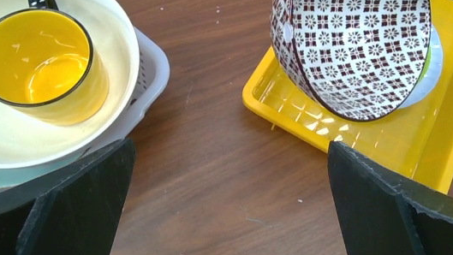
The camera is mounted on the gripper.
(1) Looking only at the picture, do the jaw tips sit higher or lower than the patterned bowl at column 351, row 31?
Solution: In the picture, the jaw tips appear lower than the patterned bowl at column 351, row 31.
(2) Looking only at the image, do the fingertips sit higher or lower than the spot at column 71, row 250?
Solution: The fingertips are higher in the image.
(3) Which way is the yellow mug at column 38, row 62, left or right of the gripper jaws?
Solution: Easy: left.
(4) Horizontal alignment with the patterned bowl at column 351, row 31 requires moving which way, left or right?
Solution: Right, judging by the image.
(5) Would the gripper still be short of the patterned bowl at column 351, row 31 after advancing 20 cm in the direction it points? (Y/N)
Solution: N
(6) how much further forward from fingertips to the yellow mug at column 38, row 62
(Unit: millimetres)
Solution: Something like 166 mm.
